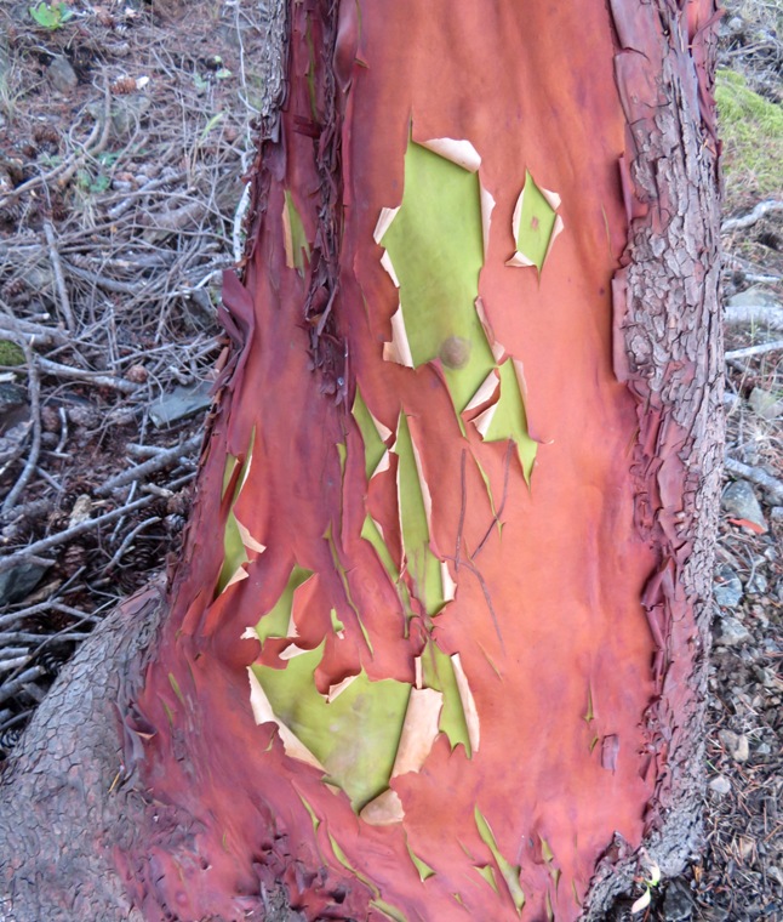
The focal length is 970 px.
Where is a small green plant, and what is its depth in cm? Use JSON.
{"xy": [646, 883], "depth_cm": 103.0}
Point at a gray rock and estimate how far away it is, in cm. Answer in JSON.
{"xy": [181, 404], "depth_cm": 156.6}
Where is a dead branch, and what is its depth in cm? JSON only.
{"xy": [58, 277], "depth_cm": 164.3}
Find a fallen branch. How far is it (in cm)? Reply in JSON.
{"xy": [150, 466], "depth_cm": 143.5}
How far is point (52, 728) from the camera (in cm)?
102.6
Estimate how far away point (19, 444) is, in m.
1.466
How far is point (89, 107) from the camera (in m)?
2.009
